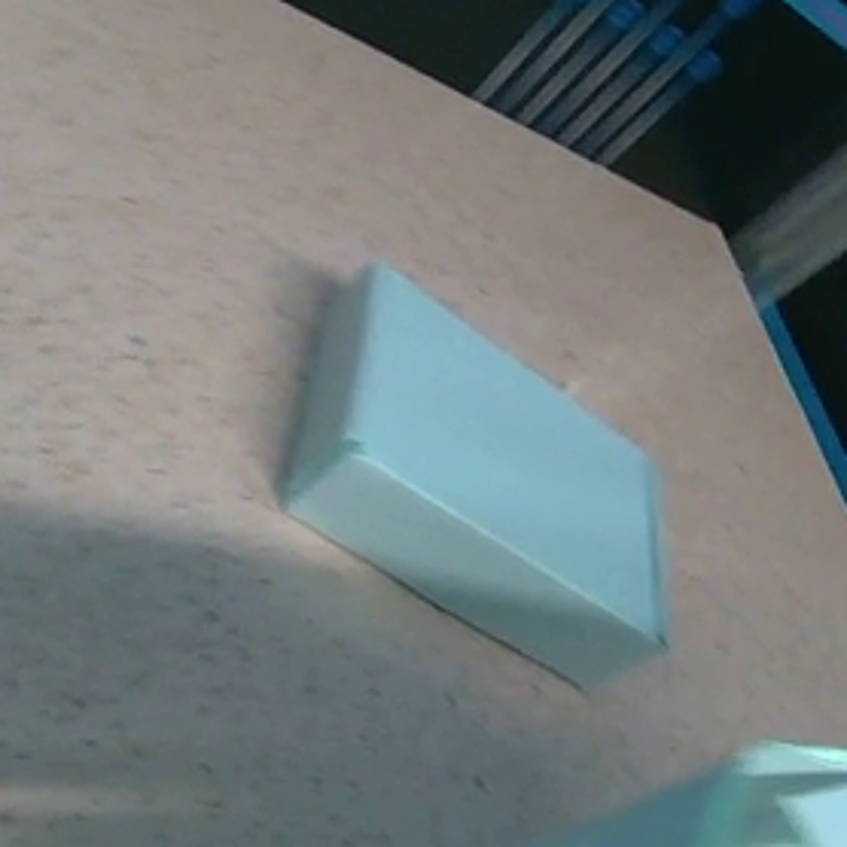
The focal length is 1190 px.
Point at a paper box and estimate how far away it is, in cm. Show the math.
Location: (446, 464)
Opposite edges: (312, 370), (666, 624)
Size in the image = √((666 − 312)² + (624 − 370)²) = 436 px
True size ≈ 16.5 cm
Depth = focal length × true size ÷ size in the image = 1190 × 16.5 ÷ 436 = 45.0 cm
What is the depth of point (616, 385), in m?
0.62
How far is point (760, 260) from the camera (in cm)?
83.2
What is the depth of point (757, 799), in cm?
15.1
